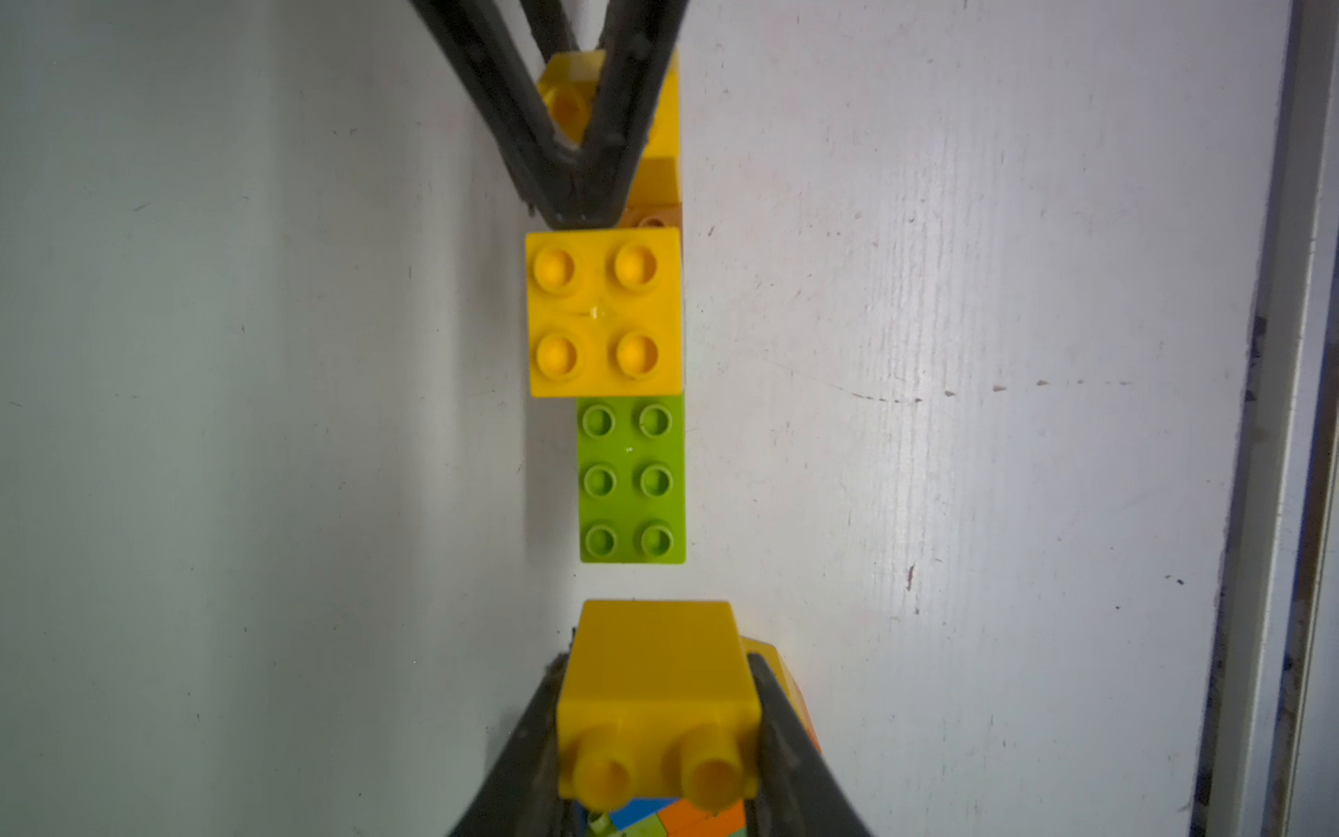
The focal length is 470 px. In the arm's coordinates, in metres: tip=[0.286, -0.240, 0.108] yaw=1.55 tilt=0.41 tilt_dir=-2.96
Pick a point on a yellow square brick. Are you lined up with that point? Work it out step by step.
Yellow square brick: at (656, 725)
Where the gripper would land: (662, 678)
Error right in the picture ≈ 0.002 m
Error up in the picture ≈ 0.008 m (measured parallel to the ground, though from here the point appears below the landing spot)
Picture right, in the arm's axes = (cos(yaw), sin(yaw)) = (cos(1.55), sin(1.55)) = (0.021, 1.000)
Picture up, in the arm's axes = (-sin(yaw), cos(yaw)) = (-1.000, 0.021)
Move = error right × picture right + error up × picture up = 0.002 × (0.021, 1.000) + 0.008 × (-1.000, 0.021) = (-0.008, 0.002) m
Target = tip + move = (0.286, -0.240) + (-0.008, 0.002) = (0.278, -0.238) m
Distance to move = √((-0.008)² + 0.002²) = 0.008 m
Lined up (within 0.02 m)? 0.008 < 0.02, so yes
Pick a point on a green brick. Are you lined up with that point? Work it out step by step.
Green brick: at (632, 478)
Where the gripper would land: (662, 678)
Error right in the picture ≈ -0.009 m
Error up in the picture ≈ 0.036 m
Picture right, in the arm's axes = (cos(yaw), sin(yaw)) = (cos(1.55), sin(1.55)) = (0.021, 1.000)
Picture up, in the arm's axes = (-sin(yaw), cos(yaw)) = (-1.000, 0.021)
Move = error right × picture right + error up × picture up = -0.009 × (0.021, 1.000) + 0.036 × (-1.000, 0.021) = (-0.036, -0.008) m
Target = tip + move = (0.286, -0.240) + (-0.036, -0.008) = (0.250, -0.248) m
Distance to move = √((-0.036)² + (-0.008)²) = 0.037 m
Lined up (within 0.02 m)? 0.037 ≥ 0.02, so no
